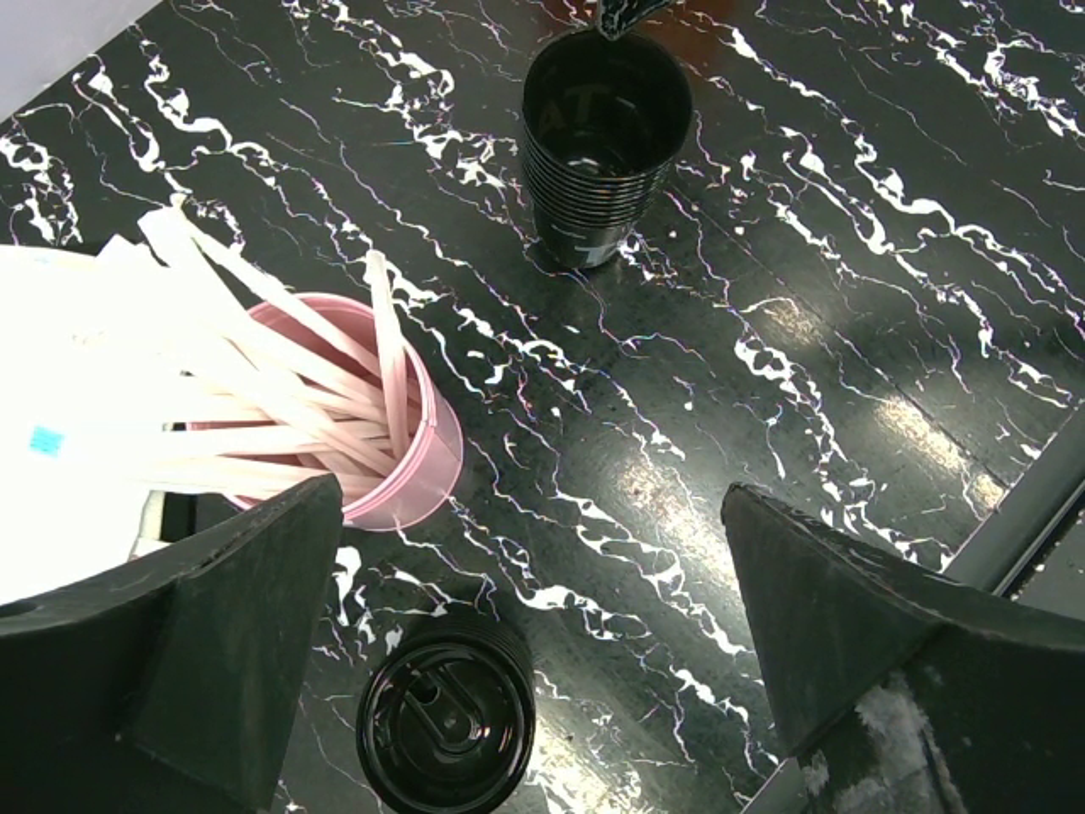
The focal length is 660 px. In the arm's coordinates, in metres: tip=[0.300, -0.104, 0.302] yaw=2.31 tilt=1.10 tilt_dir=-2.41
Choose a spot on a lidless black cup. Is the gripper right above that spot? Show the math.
Lidless black cup: at (607, 105)
Spot straight below the gripper: (535, 545)
Error right in the picture ≈ 0.040 m
Error up in the picture ≈ 0.250 m
Picture right, in the arm's axes = (cos(yaw), sin(yaw)) = (cos(2.31), sin(2.31)) = (-0.674, 0.739)
Picture up, in the arm's axes = (-sin(yaw), cos(yaw)) = (-0.739, -0.674)
Move = error right × picture right + error up × picture up = 0.040 × (-0.674, 0.739) + 0.250 × (-0.739, -0.674) = (-0.212, -0.139) m
Target = tip + move = (0.300, -0.104) + (-0.212, -0.139) = (0.088, -0.243) m
Length of the move = √((-0.212)² + (-0.139)²) = 0.254 m
Lined up (within 0.02 m)? 0.254 ≥ 0.02, so no
